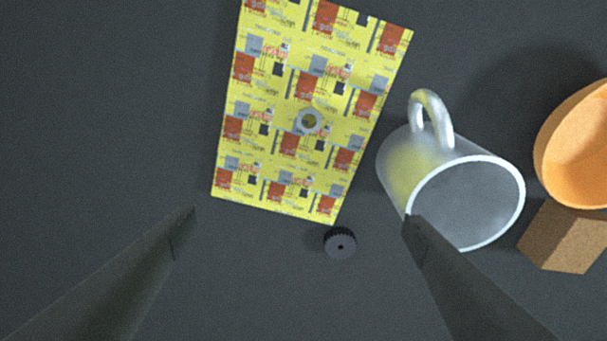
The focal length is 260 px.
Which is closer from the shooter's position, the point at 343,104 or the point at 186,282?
the point at 343,104

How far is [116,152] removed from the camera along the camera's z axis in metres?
0.24

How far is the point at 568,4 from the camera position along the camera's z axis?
187mm

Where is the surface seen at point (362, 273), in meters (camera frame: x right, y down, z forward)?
(0.069, 0.120, 0.301)

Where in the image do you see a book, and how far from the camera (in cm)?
(290, 79), 20.2 cm

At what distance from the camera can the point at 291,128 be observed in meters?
0.22

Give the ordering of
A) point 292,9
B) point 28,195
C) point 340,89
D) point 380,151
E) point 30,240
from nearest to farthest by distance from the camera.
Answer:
point 292,9, point 340,89, point 380,151, point 28,195, point 30,240

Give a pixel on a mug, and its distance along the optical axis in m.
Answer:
[456, 190], 0.224 m

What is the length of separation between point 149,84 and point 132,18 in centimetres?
4.8

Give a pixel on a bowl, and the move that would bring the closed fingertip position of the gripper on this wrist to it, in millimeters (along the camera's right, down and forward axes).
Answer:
(576,150), offset (245, -39, 119)

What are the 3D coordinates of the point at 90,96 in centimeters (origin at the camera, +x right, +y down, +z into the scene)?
(-18.1, -6.3, 21.9)

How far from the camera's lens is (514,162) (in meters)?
0.24

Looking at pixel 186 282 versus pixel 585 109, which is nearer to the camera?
pixel 585 109

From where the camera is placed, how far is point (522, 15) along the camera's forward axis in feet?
0.62

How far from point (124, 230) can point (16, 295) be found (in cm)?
19.6

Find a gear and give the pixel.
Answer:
(340, 242)

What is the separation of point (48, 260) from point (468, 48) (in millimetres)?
477

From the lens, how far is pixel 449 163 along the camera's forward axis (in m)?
0.15

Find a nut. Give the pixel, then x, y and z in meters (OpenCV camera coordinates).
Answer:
(309,127), at (0.005, -0.036, 0.212)

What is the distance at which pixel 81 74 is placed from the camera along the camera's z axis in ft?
0.69

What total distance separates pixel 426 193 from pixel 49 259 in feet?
1.38

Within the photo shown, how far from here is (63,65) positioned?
0.21 m

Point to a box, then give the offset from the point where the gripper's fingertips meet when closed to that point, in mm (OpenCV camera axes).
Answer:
(564, 237), offset (240, 40, 124)
